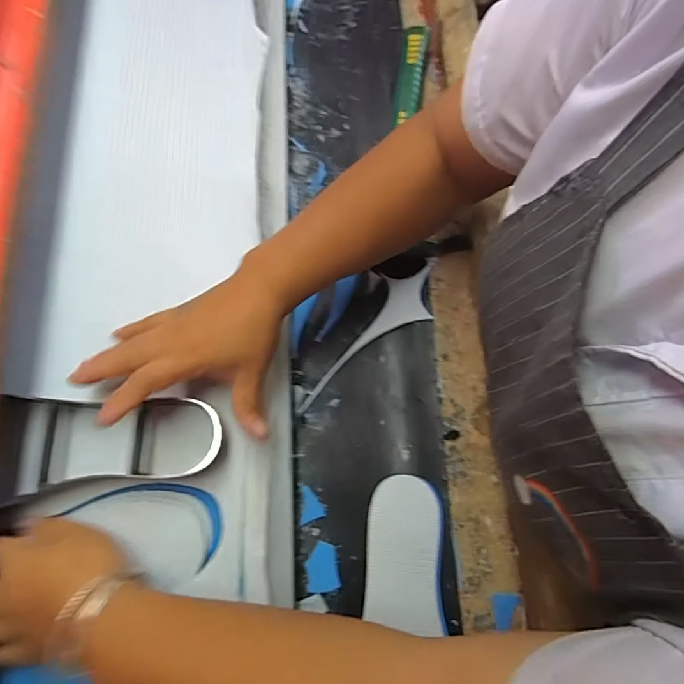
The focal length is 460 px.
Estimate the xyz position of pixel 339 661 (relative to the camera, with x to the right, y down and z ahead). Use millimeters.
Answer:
(-1, 166, 241)

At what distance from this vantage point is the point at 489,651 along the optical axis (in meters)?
0.24

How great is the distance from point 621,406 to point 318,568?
0.30m

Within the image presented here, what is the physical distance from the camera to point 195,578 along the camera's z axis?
1.163 ft

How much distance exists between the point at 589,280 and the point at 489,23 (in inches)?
7.98

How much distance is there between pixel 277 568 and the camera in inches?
14.06

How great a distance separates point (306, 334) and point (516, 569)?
0.936 ft

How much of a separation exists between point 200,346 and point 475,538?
0.938ft

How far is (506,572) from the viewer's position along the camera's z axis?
0.40 metres

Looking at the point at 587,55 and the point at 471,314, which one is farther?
the point at 471,314

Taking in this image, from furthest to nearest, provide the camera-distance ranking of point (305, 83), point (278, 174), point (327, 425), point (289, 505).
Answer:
point (305, 83), point (278, 174), point (327, 425), point (289, 505)

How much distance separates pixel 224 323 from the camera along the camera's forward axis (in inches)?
13.77

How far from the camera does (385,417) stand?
446 mm

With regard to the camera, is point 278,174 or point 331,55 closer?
point 278,174

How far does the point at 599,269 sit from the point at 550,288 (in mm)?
29

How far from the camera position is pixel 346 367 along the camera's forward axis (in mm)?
462

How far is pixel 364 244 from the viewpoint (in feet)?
1.22

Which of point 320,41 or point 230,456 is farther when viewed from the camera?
point 320,41

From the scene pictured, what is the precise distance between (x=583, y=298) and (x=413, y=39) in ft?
1.47

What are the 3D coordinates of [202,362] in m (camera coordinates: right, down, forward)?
(-0.104, 0.015, 0.345)

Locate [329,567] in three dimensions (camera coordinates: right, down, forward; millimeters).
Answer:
(-11, 197, 405)

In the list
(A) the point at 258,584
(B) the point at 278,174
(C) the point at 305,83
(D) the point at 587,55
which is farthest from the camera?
(C) the point at 305,83

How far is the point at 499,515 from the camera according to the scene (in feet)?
1.35
